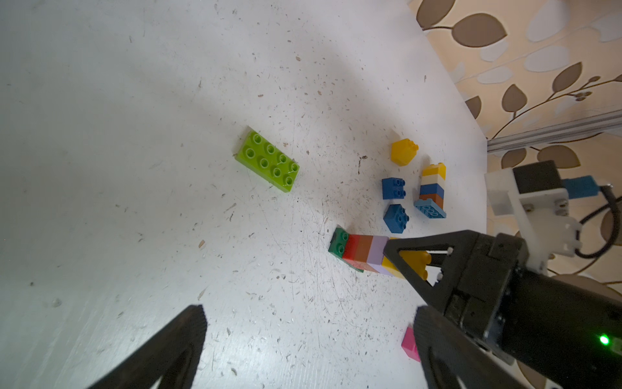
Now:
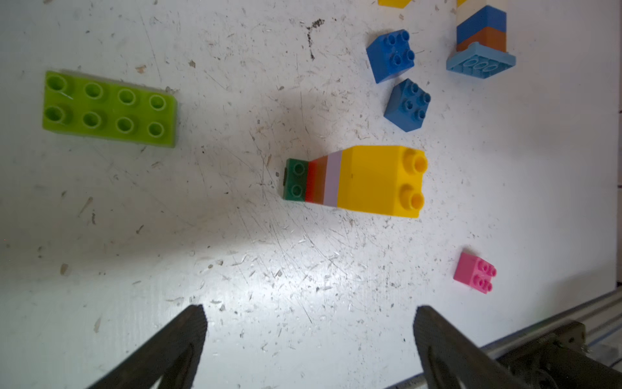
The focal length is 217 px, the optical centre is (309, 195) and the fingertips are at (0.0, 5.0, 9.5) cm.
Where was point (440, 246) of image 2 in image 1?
[397, 317]
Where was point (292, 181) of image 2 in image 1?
[340, 242]
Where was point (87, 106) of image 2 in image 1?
[265, 155]
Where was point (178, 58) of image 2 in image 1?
[303, 147]
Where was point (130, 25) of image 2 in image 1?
[288, 121]
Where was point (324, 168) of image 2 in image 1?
[365, 242]
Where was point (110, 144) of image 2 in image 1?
[257, 177]
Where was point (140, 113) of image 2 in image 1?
[285, 169]
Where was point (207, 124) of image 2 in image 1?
[304, 186]
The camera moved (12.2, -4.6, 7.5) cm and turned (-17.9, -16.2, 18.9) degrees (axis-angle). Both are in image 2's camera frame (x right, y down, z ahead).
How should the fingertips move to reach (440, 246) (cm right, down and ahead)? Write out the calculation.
Same point in image 1: (397, 317)
Lens distortion: small
With the camera's turn undone = (397, 317) rotated by (17.9, 16.2, -18.9) degrees = (494, 207)
Parallax in x = 494 − 440 = 54 px
Pixels from centre = 494 − 309 = 185 px
Depth = (focal length × move right − pixels from centre × move ahead) / parallax = (217 × 12.2 − 185 × 7.5) / 54 = (2647.4 − 1387.5) / 54 = 1259.9 / 54 = 23.3 cm
Right of the camera ≈ 14.0 cm
Down from the camera ≈ 5.2 cm
From the fingertips = (right, down, depth) − fingertips = (14.0, 5.2, 23.3) − (0.0, 5.0, 9.5) = (14.0, 0.2, 13.8) cm
Would the fingertips close on that exact spot? no
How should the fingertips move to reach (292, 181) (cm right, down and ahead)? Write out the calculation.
Same point in image 1: (340, 242)
Lens distortion: small
With the camera's turn undone = (340, 242) rotated by (17.9, 16.2, -18.9) degrees = (409, 151)
Parallax in x = 409 − 292 = 117 px
Pixels from centre = 409 − 309 = 100 px
Depth = (focal length × move right − pixels from centre × move ahead) / parallax = (217 × 12.2 − 100 × 7.5) / 117 = (2647.4 − 750) / 117 = 1897.4 / 117 = 16.2 cm
Right of the camera = (x − centre x) × depth / focal length = (292 − 309) × 16.2 / 217 = -1.3 cm
Down from the camera = (y − centre y) × depth / focal length = (181 − 195) × 16.2 / 217 = -1.0 cm
From the fingertips = (right, down, depth) − fingertips = (-1.3, -1.0, 16.2) − (0.0, 5.0, 9.5) = (-1.3, -6.0, 6.7) cm
Would the fingertips close on that exact spot? no
